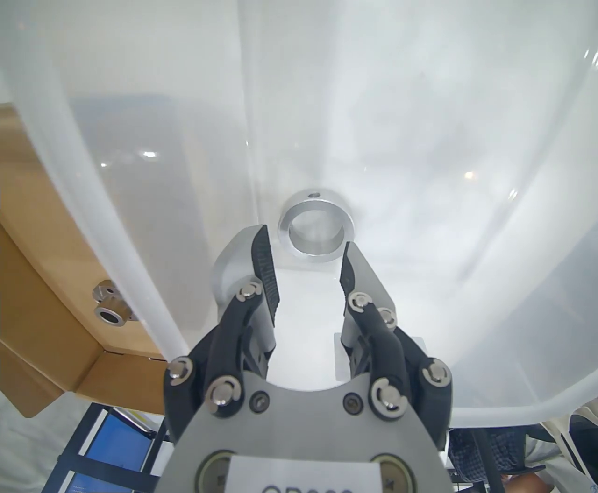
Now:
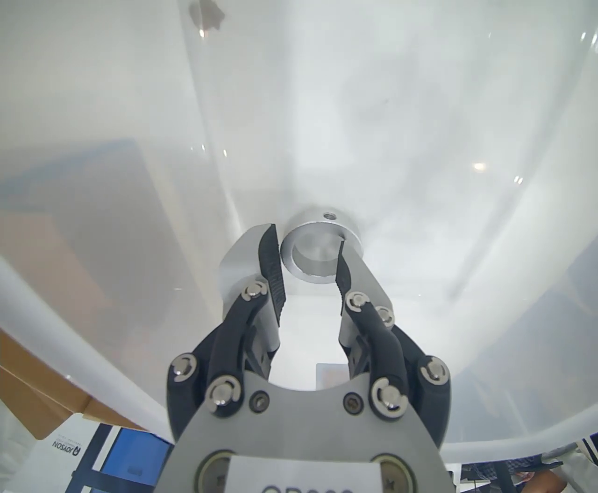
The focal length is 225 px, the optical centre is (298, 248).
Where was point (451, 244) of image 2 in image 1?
[460, 227]
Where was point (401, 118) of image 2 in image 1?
[425, 96]
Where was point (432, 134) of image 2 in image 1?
[453, 114]
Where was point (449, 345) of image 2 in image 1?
[446, 332]
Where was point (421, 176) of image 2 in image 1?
[438, 156]
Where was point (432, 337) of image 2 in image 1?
[431, 322]
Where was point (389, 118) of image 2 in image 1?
[414, 95]
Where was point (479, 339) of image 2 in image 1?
[475, 326]
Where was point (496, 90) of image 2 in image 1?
[514, 77]
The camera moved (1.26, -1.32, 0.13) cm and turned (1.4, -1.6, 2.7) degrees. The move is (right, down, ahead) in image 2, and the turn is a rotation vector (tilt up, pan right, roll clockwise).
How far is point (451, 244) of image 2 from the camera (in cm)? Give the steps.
In image 1: (460, 227)
Lens distortion: small
Corrected for the turn = (460, 227) rotated by (-1.4, 1.6, -2.7) degrees = (468, 224)
Parallax in y = 224 - 244 = -20 px
Pixels from centre = 224 - 248 = -24 px
Depth = (focal length · move down - pixels from centre · move ahead) / parallax = (225 · (-1.32) - (-24) · 0.13) / (-20) = (-297 - (-3.12)) / (-20) = -293.88 / (-20) = 14.7 cm
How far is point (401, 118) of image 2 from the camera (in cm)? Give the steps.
In image 1: (425, 96)
Lens distortion: too large to triangulate
Depth by eye ≈ 10.3 cm
